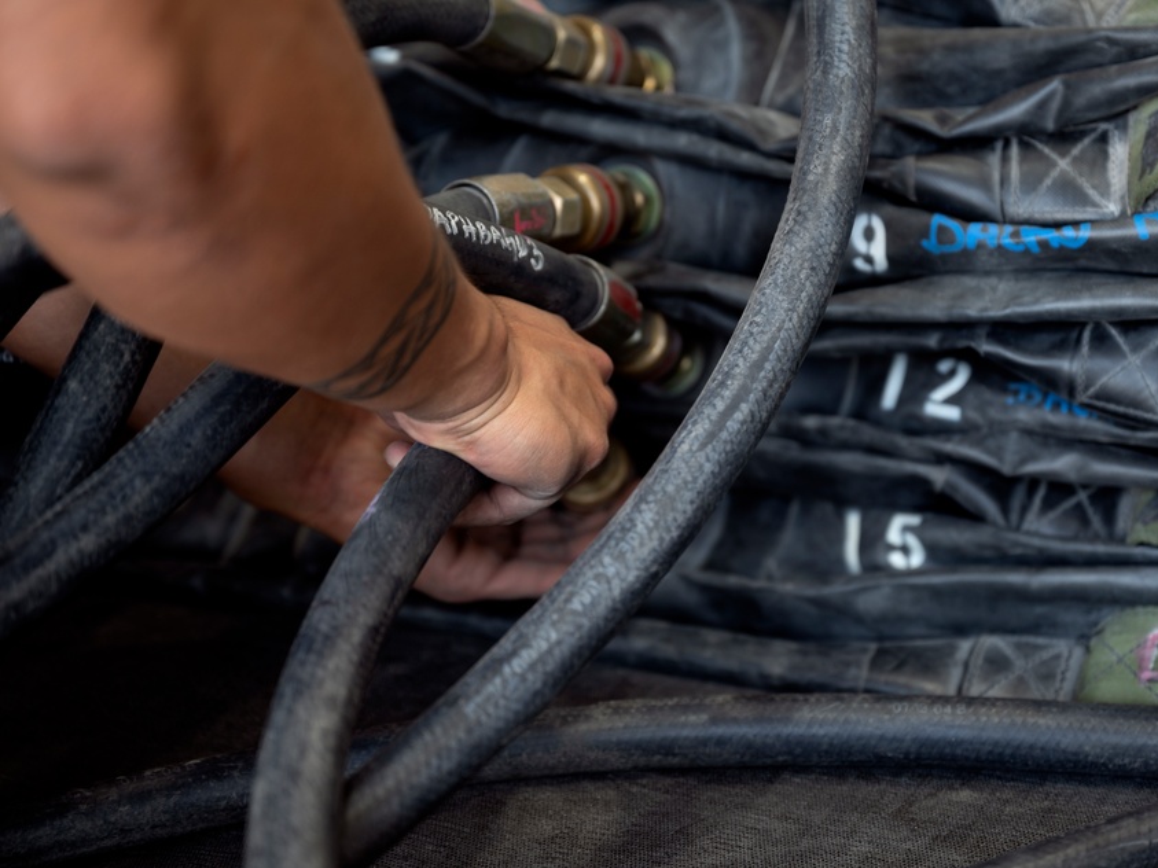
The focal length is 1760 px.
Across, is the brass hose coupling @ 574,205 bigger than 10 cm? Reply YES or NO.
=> NO
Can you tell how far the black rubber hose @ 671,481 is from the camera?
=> roughly 65.4 cm
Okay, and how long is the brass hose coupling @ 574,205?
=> roughly 10.1 cm
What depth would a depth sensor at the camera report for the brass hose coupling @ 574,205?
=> roughly 86.5 cm
